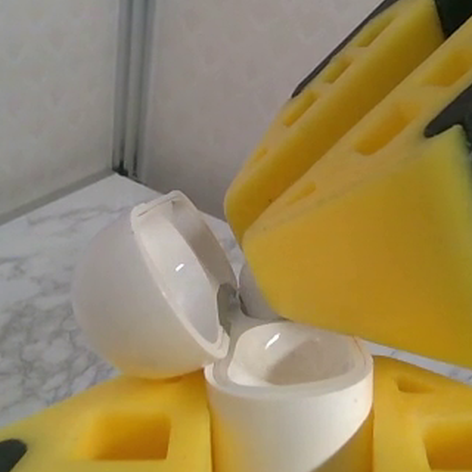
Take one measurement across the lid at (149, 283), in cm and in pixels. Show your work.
Physical size ≈ 1.9 cm
Endpoints: (118, 221), (193, 370)
Size in the image = √((193 − 118)² + (370 − 221)²) = 167 px
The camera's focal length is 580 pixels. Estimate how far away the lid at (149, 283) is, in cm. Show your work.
Depth = focal length × physical size / size in the image = 580 × 1.9 / 167 = 6.6 cm
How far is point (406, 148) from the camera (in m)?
0.07
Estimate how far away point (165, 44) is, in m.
0.80
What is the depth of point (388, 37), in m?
0.12
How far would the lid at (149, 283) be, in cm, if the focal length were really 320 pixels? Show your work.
Depth = focal length × physical size / size in the image = 320 × 1.9 / 167 = 3.6 cm
